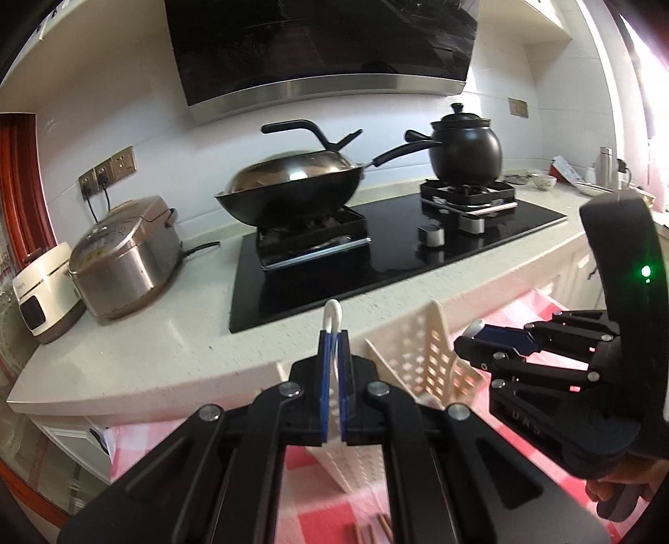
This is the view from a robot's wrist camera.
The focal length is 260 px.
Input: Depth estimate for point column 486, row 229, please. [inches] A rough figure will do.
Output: 18 inches.
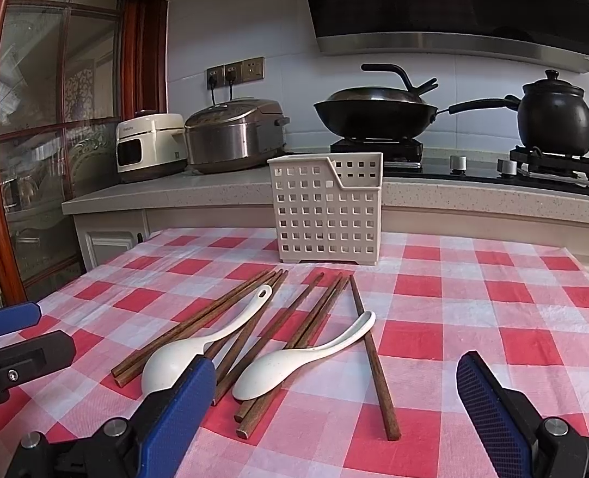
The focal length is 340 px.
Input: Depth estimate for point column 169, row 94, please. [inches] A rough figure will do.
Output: 53 inches.
